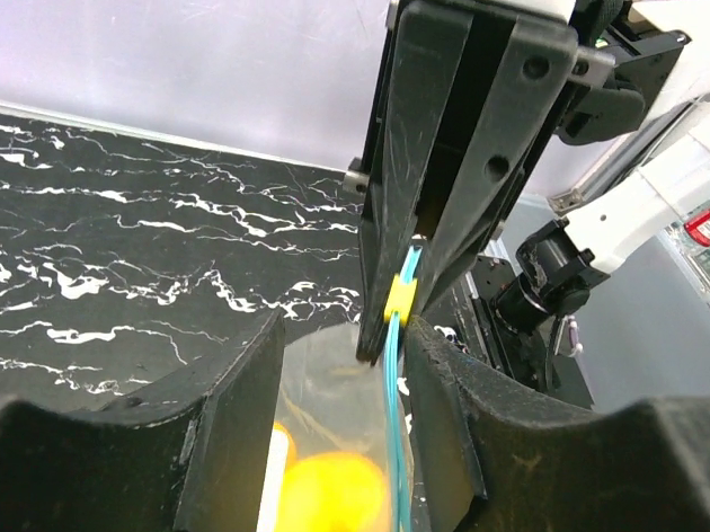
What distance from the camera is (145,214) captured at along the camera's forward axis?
18.95 inches

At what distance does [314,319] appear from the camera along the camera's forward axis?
47.3 cm

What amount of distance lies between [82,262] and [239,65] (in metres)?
0.31

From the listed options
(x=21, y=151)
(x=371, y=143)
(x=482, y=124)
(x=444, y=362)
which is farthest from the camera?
(x=21, y=151)

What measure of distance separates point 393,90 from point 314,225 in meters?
0.42

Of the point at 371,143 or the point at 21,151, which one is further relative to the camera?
the point at 21,151

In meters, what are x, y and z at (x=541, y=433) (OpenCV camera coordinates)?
(0.019, 0.017, 0.044)

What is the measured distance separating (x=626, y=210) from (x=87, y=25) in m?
0.62

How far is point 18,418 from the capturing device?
0.112 feet

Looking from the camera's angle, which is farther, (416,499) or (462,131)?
(416,499)

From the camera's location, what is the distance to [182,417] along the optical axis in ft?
0.21

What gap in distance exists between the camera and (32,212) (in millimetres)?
434

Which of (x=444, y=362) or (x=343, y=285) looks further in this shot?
(x=343, y=285)

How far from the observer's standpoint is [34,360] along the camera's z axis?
350 millimetres

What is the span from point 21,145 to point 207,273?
10.25 inches

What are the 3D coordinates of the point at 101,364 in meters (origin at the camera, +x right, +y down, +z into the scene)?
(-0.215, 0.084, 0.367)

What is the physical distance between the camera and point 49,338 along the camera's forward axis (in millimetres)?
364

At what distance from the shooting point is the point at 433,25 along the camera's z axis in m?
0.14

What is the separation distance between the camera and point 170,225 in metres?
0.48

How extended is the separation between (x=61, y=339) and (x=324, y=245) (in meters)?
0.29

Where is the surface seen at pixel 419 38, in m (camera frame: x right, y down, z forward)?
(0.021, -0.073, 0.141)

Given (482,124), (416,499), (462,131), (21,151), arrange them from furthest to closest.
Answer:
(21,151), (416,499), (462,131), (482,124)

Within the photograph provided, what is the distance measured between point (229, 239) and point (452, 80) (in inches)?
15.60
